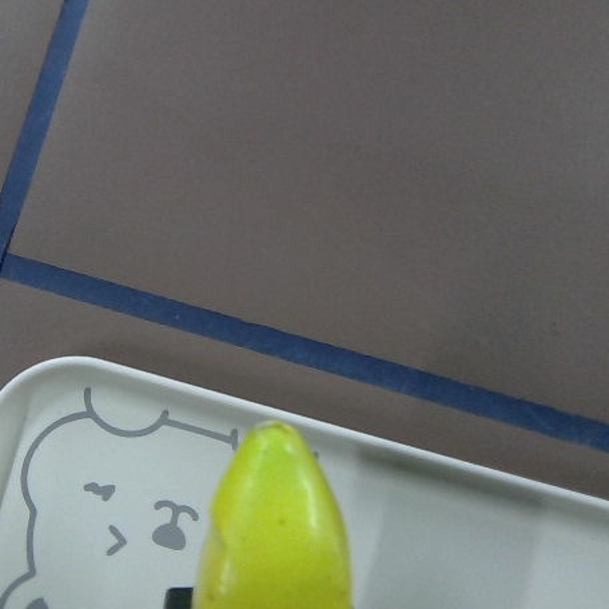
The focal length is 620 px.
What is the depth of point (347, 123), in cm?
23.5
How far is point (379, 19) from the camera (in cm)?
24.0
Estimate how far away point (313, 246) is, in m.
0.230
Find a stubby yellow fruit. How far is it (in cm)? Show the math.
Position in the image: (274, 554)
Endpoints: (211, 515), (341, 515)
Span in the image = 341 - 211 = 130 px
True span ≈ 3.0 cm
Depth = focal length × true span / span in the image = 620 × 3.0 / 130 = 14.3 cm
